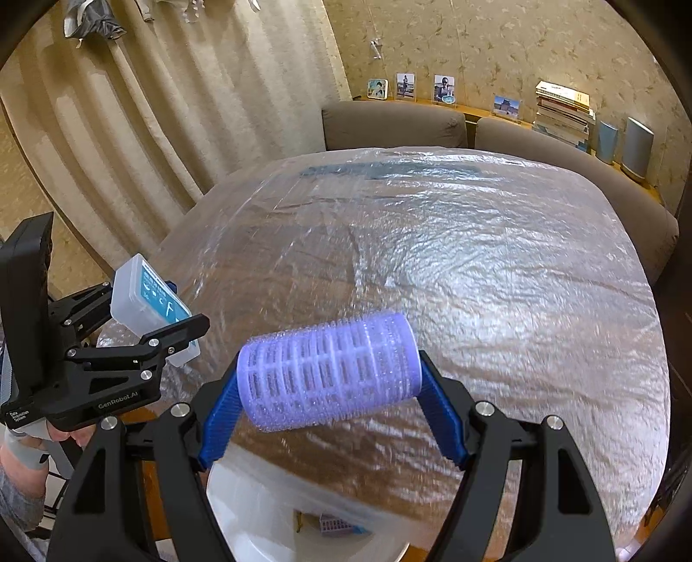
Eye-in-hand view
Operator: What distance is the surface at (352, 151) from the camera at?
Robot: 40.1 cm.
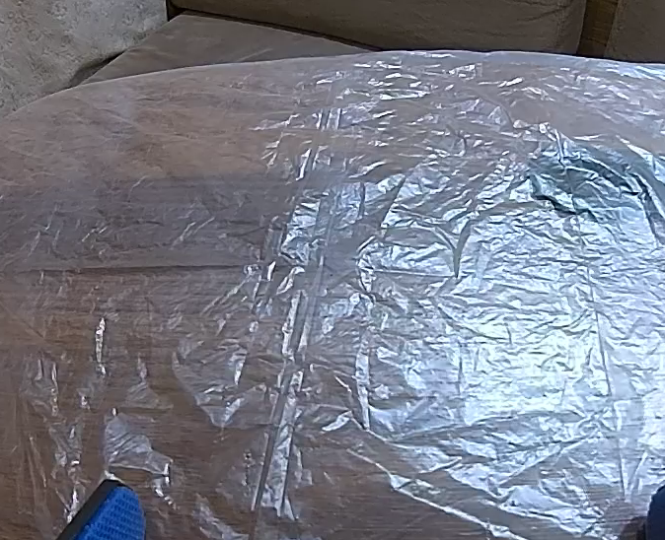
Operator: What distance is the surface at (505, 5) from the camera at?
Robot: 90.4 cm.
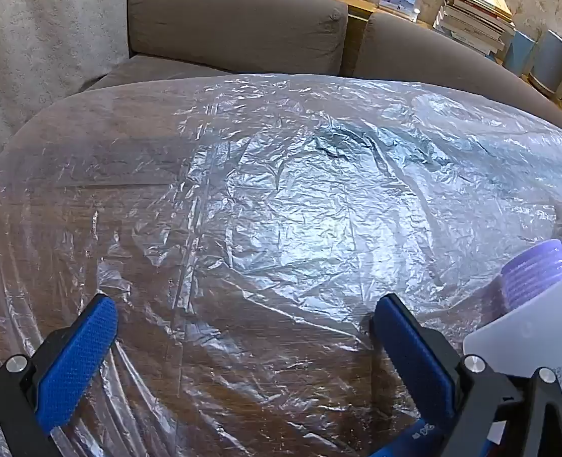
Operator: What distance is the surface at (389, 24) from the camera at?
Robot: 73.6 cm.
